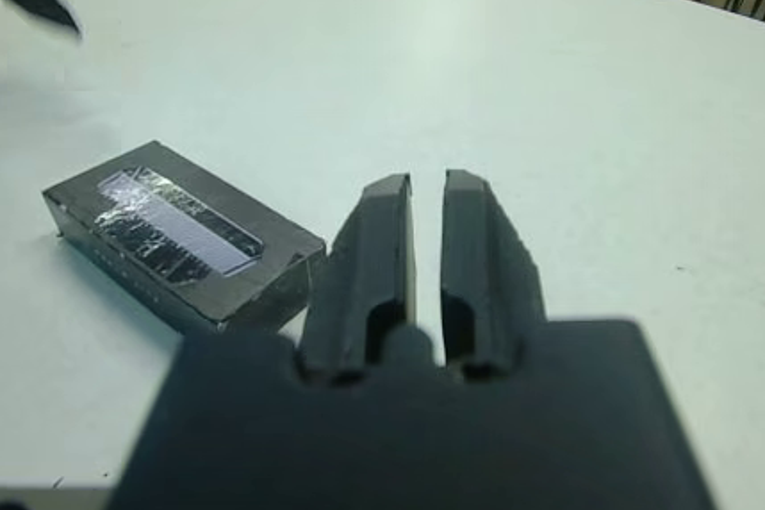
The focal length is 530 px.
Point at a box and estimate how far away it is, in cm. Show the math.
Position in the image: (195, 248)
Edges: (143, 301), (216, 179)
Span in the image = √((216 − 143)² + (301 − 179)²) = 142 px
Physical span ≈ 6.1 cm
Distance from the camera = focal length × physical span / span in the image = 530 × 6.1 / 142 = 22.8 cm
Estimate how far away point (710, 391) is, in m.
0.21
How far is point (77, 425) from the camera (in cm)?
17.8
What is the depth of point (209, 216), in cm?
22.5
